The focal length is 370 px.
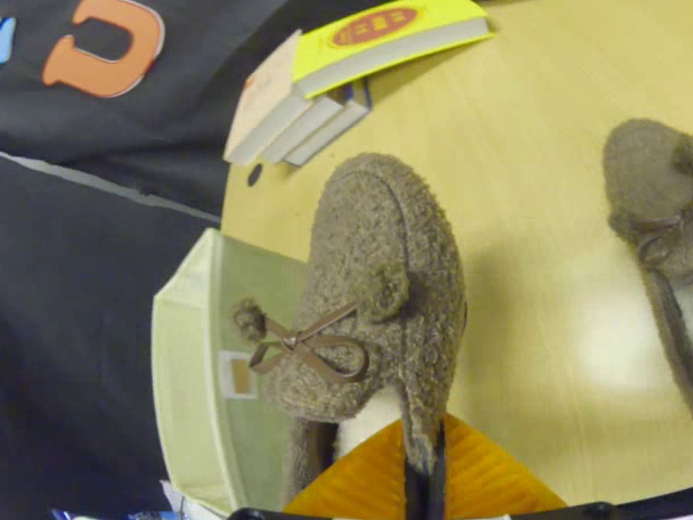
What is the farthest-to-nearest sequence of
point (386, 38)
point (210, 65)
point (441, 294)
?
1. point (210, 65)
2. point (386, 38)
3. point (441, 294)

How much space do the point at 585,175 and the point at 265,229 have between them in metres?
0.498

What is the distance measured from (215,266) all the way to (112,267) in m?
0.839

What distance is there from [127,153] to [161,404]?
2.791 ft

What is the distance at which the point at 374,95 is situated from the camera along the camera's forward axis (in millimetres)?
527

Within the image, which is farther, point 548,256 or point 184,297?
point 184,297

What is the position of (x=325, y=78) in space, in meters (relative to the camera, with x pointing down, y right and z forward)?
(-0.276, -0.040, 0.445)

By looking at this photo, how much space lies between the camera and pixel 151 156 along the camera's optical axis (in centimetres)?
92.5

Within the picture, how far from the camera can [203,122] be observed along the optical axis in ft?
2.773

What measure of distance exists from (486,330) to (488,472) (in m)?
0.208

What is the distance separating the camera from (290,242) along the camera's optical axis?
0.551 meters

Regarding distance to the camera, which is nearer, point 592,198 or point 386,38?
point 592,198

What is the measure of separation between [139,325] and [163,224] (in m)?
0.345

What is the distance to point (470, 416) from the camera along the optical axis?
0.266 m

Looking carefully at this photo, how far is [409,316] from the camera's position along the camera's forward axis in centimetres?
12.5

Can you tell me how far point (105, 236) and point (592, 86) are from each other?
1149 millimetres

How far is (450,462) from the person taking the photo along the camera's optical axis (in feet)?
0.320

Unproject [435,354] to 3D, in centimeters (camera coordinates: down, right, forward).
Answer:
(3.7, 3.0, 12.3)

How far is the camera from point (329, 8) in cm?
59.2

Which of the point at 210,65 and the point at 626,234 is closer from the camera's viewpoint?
the point at 626,234

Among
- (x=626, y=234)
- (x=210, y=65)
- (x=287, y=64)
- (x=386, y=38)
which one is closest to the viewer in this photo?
(x=626, y=234)

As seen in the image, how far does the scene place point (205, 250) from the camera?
336 millimetres

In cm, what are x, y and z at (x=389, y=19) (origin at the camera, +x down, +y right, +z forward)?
(-40.4, 3.8, 43.9)
